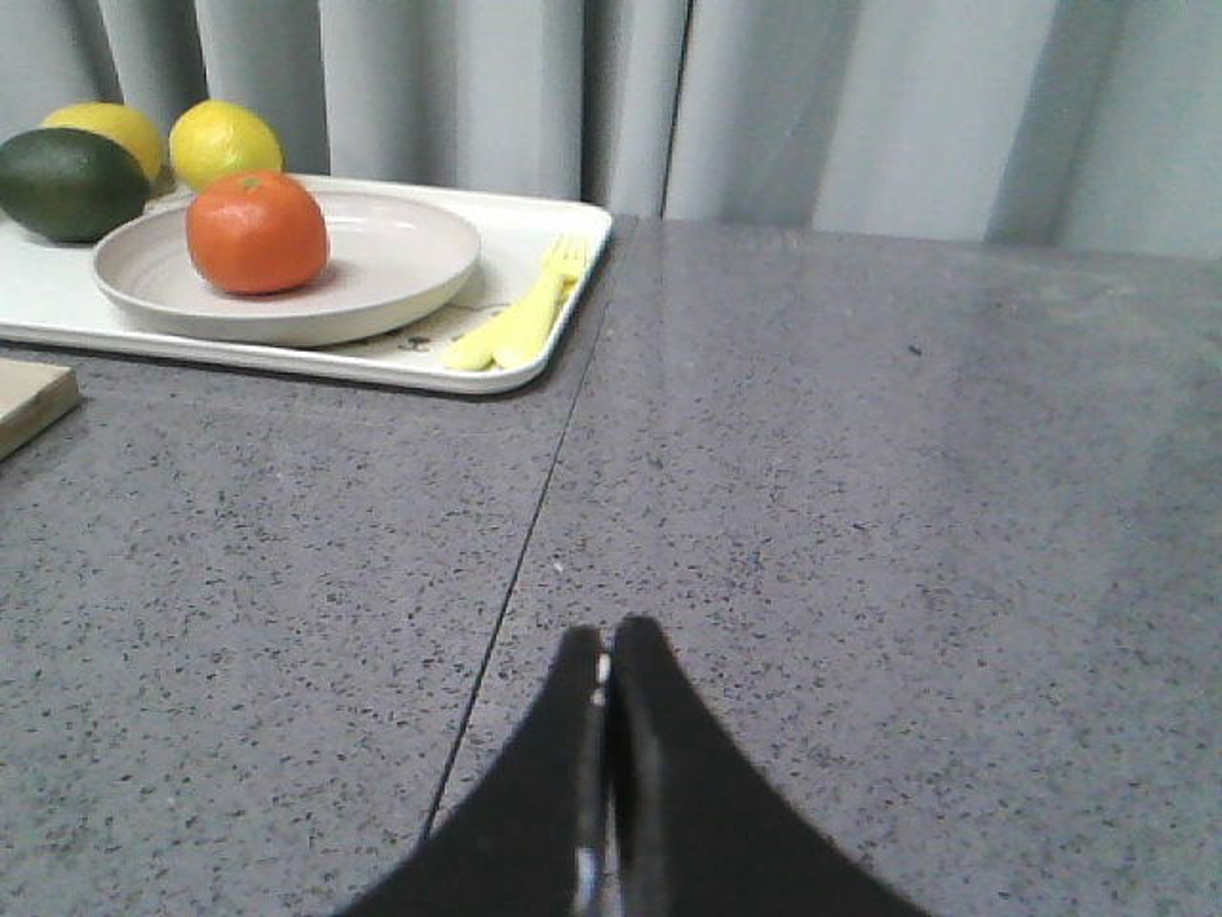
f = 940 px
> In the real world, how wide is the orange near (256, 228)? Roughly is fine.
My estimate is 68 mm.
> Estimate depth: the dark green fruit. Roughly is fine.
I'd estimate 539 mm.
